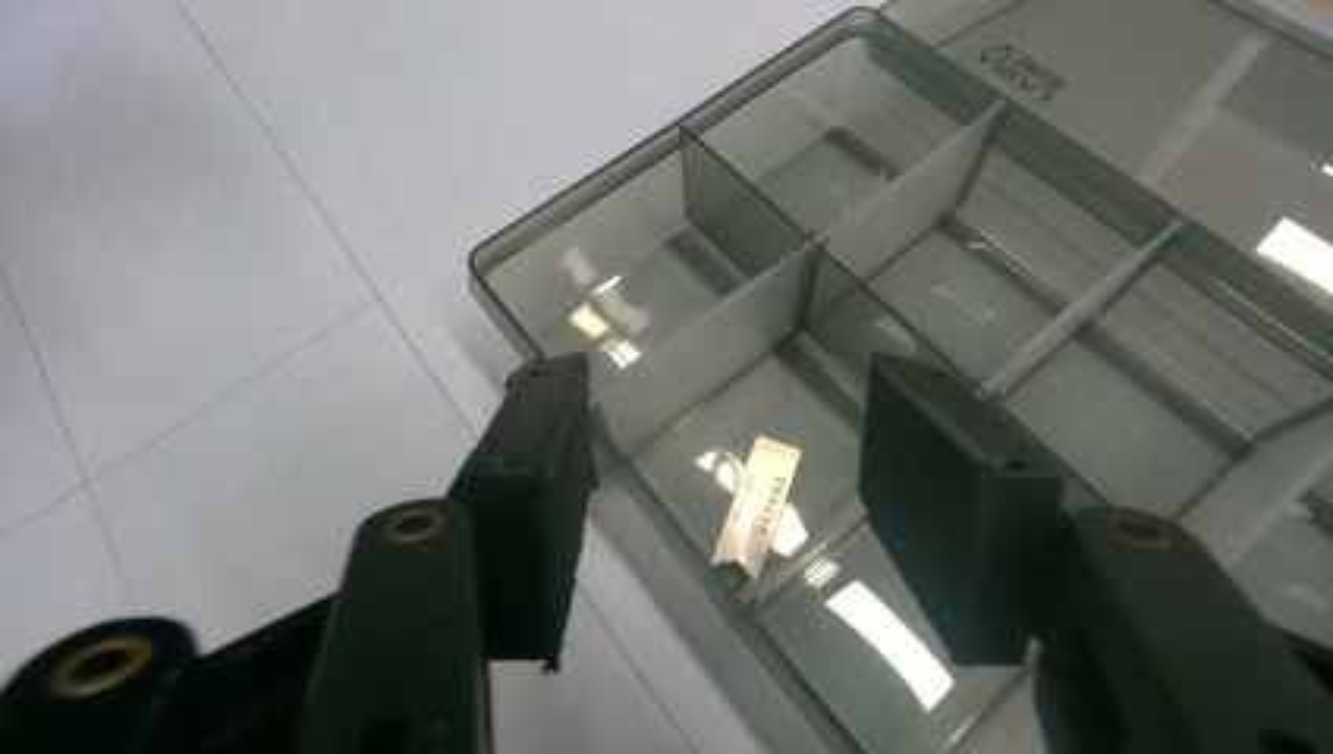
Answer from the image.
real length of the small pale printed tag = 33 millimeters
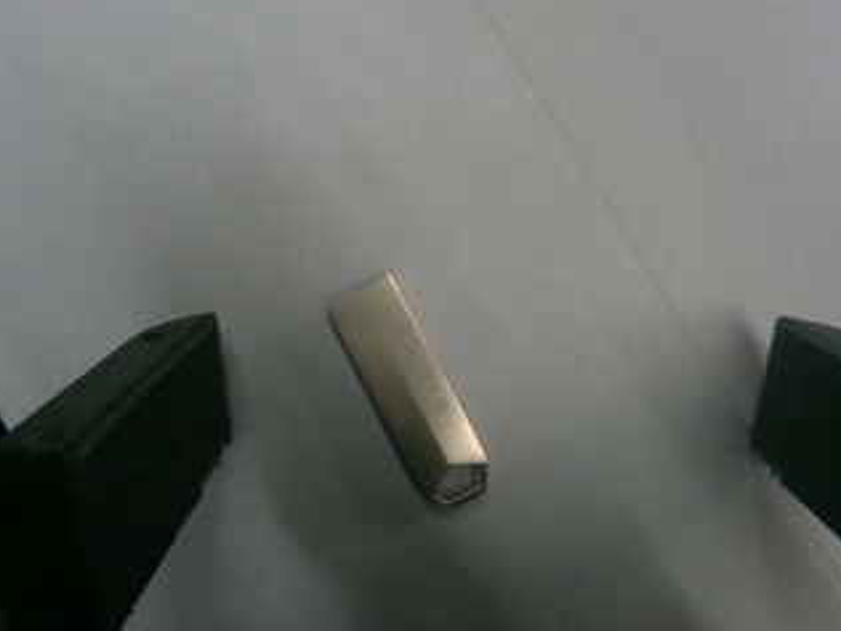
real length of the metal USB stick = 40 millimeters
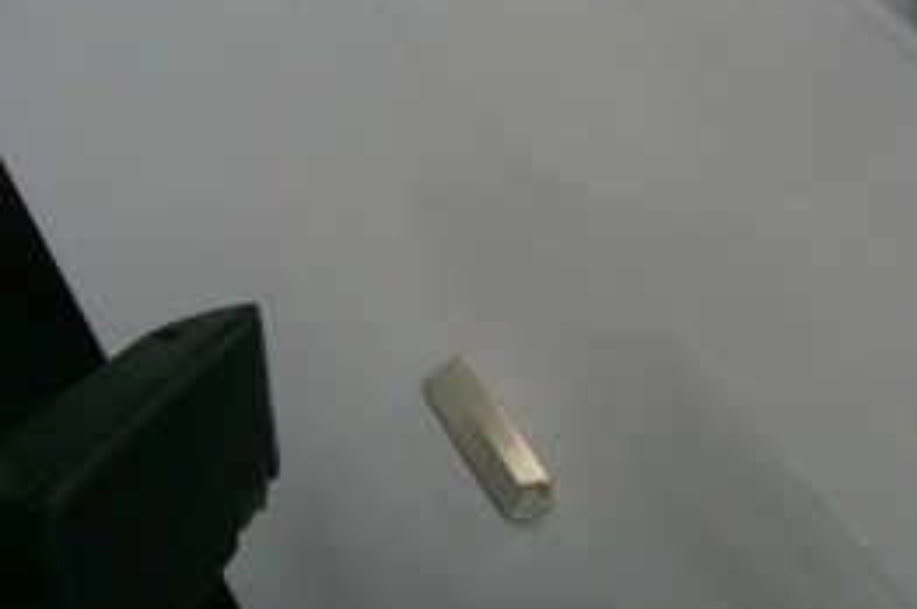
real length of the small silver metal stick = 38 millimeters
